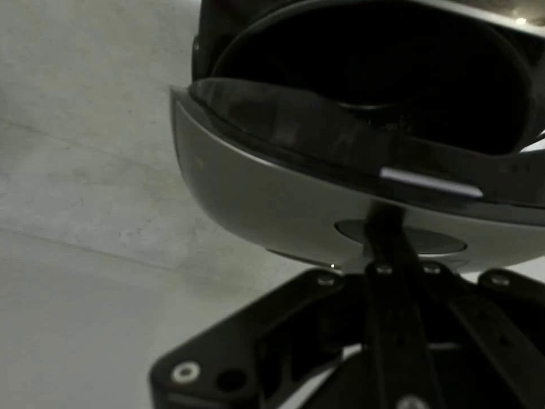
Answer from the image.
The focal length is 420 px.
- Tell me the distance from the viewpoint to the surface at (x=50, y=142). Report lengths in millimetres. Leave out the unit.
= 628
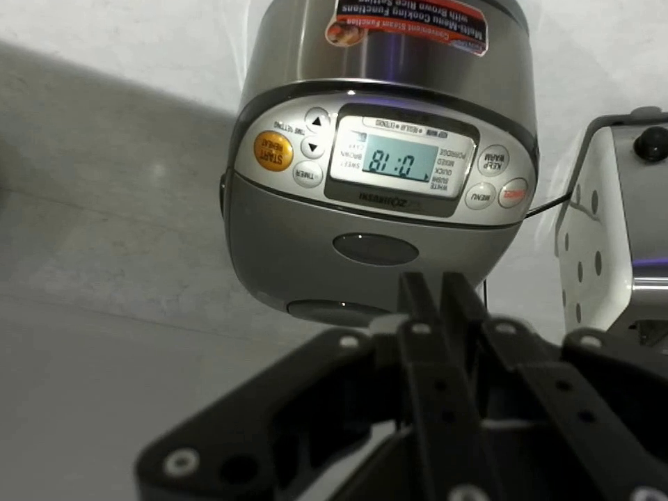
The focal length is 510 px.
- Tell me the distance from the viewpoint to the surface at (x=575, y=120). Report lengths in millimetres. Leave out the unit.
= 493
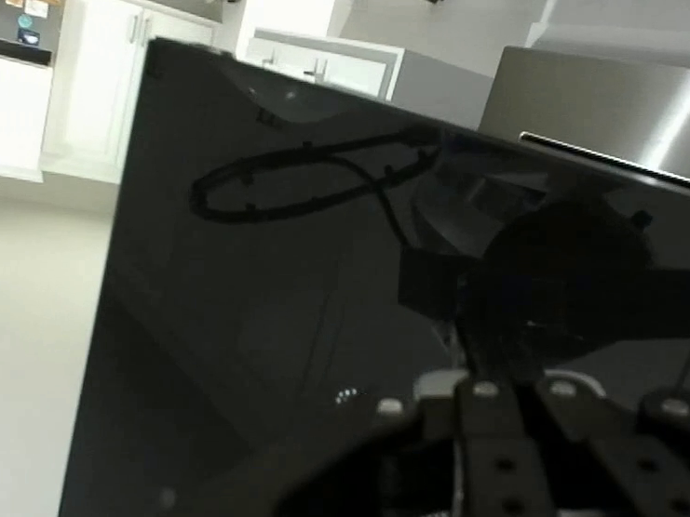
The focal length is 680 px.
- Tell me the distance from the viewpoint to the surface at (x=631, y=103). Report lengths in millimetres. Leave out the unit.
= 525
